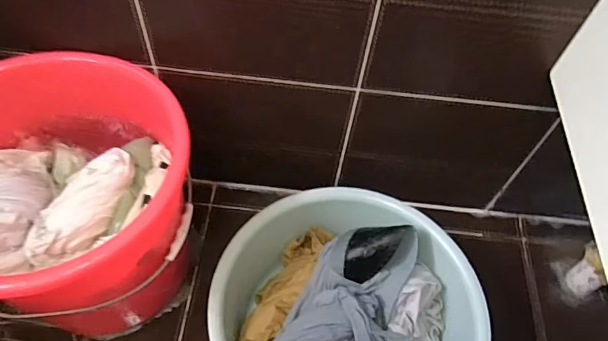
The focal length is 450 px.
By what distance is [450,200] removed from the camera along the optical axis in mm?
928

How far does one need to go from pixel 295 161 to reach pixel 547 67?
1.483ft

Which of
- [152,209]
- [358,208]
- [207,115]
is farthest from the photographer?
[207,115]

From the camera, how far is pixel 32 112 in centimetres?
64.5

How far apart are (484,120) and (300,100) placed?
345 mm

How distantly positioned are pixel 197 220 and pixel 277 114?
0.254m

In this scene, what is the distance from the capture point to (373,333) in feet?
2.095

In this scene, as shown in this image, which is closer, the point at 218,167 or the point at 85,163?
the point at 85,163

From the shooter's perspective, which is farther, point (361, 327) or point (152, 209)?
point (361, 327)

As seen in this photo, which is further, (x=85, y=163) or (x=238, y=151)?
(x=238, y=151)

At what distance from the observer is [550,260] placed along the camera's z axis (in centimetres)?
83.7

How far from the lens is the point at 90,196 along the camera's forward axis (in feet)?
1.922

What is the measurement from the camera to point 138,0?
58.3cm

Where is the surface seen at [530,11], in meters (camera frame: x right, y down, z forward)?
(0.293, -0.206, 0.615)

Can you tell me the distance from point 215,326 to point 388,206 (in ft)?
1.081

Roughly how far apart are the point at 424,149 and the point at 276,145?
0.979 feet

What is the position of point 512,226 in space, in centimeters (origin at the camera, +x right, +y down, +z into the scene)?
(39.6, 10.8, 87.1)

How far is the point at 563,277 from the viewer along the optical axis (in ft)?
2.685

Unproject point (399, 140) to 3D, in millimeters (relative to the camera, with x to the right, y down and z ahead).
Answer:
(193, -59, 934)

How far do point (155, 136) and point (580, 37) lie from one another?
57.5cm

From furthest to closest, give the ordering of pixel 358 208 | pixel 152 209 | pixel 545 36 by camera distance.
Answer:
pixel 358 208 → pixel 545 36 → pixel 152 209

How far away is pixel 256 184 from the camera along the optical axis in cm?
90.2

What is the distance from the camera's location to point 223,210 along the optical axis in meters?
0.881
